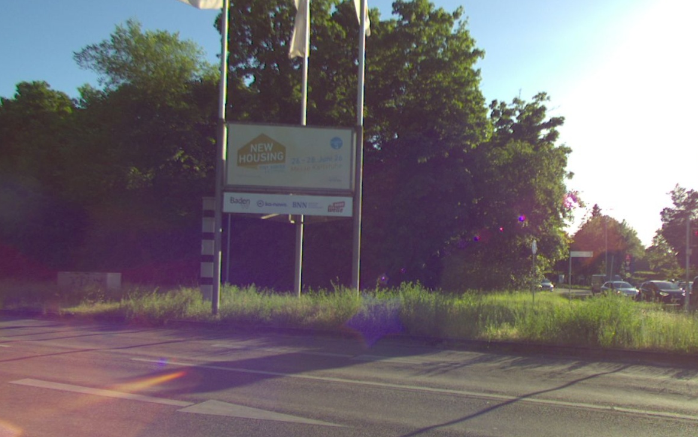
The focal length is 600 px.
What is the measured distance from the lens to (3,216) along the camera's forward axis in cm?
4328

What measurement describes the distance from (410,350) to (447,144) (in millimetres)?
22442

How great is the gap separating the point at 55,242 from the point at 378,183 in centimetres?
2288

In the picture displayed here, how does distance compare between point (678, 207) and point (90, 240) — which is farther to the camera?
point (678, 207)

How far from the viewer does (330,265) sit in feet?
107

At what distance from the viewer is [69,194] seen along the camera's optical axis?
44.5 m

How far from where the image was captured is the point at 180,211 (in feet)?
129

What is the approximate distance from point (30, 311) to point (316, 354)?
1056 cm

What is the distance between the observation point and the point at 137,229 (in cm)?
3875

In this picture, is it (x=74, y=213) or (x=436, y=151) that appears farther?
(x=74, y=213)

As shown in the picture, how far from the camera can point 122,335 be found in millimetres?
13054

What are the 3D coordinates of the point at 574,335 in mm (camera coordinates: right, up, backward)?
(4027, -2019, -10160)

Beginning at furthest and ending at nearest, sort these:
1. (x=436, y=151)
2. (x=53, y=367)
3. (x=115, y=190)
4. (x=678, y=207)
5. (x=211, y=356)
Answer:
(x=678, y=207), (x=115, y=190), (x=436, y=151), (x=211, y=356), (x=53, y=367)

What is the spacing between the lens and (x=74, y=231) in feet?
141

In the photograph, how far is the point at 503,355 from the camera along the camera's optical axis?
9.56 meters

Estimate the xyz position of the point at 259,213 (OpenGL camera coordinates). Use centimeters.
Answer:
(-204, 9, -1430)

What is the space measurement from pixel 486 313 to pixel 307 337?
3.80 m

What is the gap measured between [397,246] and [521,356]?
23.6 m

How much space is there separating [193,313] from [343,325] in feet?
14.0

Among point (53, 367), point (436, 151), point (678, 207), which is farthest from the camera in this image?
point (678, 207)

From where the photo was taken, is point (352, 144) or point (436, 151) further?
point (436, 151)

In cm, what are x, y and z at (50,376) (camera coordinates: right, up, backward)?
(-394, -206, -841)

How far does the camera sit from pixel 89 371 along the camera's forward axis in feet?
28.2
